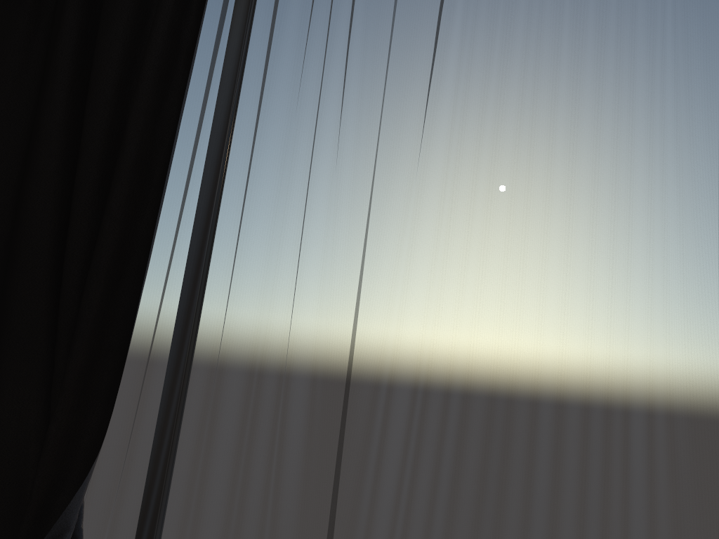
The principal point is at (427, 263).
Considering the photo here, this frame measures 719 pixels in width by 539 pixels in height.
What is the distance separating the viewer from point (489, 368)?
6.20 feet

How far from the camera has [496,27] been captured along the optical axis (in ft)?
7.14

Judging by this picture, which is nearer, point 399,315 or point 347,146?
point 399,315

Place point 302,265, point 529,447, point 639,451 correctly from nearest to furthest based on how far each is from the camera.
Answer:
point 639,451
point 529,447
point 302,265

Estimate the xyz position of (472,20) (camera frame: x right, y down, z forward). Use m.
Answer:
(0.16, -0.85, 2.15)

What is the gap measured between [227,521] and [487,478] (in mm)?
860

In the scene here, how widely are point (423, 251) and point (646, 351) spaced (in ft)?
2.42

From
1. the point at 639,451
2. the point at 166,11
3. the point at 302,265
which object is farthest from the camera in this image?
the point at 166,11

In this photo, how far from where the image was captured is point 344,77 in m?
2.20

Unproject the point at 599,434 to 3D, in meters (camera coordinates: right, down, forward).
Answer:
(0.49, 0.49, 1.76)

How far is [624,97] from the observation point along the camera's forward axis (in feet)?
6.47

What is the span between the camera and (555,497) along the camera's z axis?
1716 millimetres

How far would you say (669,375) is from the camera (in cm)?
178

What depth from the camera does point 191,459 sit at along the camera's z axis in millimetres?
2064

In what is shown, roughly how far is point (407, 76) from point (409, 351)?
959 millimetres

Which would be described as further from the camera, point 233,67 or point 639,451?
point 233,67

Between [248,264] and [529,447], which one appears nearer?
[529,447]

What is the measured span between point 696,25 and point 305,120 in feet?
4.42

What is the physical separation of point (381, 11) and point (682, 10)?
1026 millimetres

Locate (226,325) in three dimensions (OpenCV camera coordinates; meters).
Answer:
(-0.67, 0.21, 2.06)

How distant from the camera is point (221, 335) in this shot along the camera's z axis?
215 cm

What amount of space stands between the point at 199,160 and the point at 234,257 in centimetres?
41

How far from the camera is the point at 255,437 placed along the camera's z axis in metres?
1.98
